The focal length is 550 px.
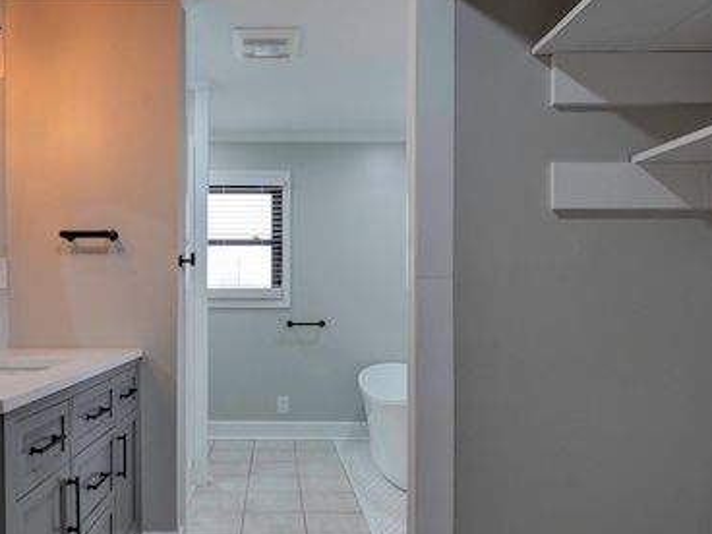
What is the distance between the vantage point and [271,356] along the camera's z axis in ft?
14.8

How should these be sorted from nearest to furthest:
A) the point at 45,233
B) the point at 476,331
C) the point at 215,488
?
the point at 476,331 → the point at 45,233 → the point at 215,488

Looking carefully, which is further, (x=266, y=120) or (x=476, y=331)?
(x=266, y=120)

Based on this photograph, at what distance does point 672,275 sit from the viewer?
178 cm

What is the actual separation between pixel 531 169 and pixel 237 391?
3343mm

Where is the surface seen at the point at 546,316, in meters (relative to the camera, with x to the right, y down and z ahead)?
(0.55, 0.15, 1.74)

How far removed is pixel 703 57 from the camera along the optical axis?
180cm

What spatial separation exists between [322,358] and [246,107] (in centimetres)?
205

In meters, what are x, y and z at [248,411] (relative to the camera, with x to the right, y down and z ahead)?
(-0.90, 1.20, 4.44)

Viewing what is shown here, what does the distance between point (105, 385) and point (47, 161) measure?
1092 mm

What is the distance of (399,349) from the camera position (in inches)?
183

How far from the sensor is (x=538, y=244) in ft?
5.75

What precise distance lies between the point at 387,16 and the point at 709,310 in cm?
185

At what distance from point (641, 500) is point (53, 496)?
5.49 feet

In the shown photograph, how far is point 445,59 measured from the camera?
5.67 feet

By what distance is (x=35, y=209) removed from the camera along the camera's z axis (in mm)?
2227

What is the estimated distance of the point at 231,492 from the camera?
315 centimetres

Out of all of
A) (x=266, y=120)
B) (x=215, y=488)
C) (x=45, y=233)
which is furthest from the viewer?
(x=266, y=120)

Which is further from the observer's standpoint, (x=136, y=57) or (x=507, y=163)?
(x=136, y=57)

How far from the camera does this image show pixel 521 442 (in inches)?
67.1

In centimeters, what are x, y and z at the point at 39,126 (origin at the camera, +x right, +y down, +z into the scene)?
(-135, -60, 225)

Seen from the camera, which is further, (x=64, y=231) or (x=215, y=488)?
(x=215, y=488)

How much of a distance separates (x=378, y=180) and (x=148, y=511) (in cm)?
327
